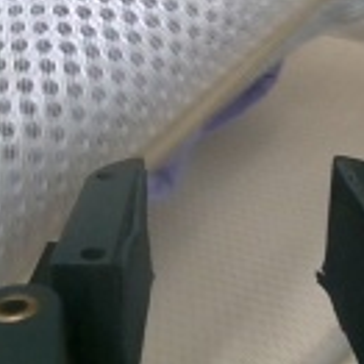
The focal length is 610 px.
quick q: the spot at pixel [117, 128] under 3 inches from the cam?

no

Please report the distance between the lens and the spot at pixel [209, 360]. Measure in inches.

7 inches

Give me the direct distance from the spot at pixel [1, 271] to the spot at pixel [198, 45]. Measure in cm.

7 centimeters

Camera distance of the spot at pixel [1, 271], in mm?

105 millimeters

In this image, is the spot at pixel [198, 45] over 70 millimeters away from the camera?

yes

